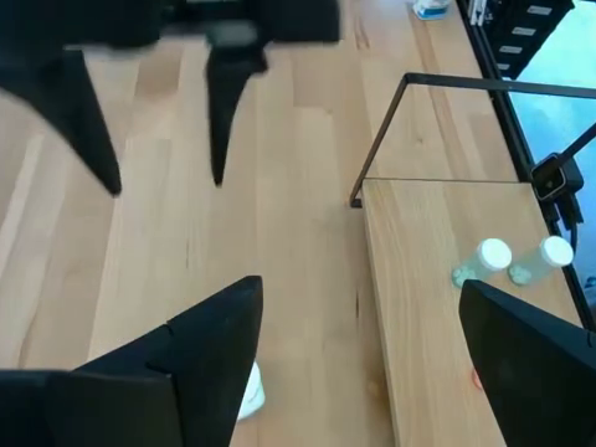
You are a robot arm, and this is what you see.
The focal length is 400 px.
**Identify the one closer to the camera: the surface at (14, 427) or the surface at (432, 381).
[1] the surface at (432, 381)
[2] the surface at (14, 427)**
[2]

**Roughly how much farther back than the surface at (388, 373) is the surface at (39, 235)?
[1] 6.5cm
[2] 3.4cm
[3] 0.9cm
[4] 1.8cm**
[1]

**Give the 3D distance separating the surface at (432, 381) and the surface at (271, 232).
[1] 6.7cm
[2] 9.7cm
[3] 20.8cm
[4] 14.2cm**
[3]

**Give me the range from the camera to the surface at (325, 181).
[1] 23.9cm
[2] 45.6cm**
[2]

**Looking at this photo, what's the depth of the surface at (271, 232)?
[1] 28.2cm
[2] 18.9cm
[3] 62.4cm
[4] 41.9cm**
[4]

